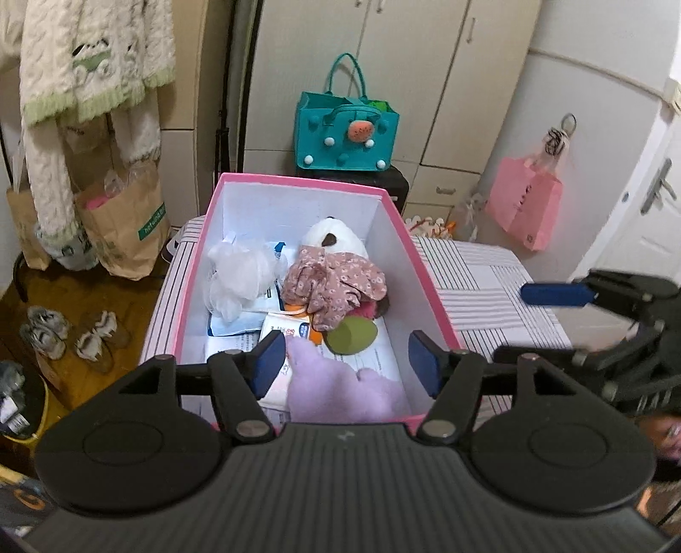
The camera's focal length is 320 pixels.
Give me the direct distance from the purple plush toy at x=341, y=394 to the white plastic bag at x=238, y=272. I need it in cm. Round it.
14 cm
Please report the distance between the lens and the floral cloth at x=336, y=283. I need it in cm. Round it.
27 cm
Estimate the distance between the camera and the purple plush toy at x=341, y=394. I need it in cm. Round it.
23 cm
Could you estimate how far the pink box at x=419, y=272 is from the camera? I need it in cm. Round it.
29 cm
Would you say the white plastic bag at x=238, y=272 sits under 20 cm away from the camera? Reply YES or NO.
NO
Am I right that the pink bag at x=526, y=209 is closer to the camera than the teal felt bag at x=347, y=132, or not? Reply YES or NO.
NO
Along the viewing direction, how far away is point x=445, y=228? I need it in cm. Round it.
132 cm
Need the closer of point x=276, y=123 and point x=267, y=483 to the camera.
point x=267, y=483
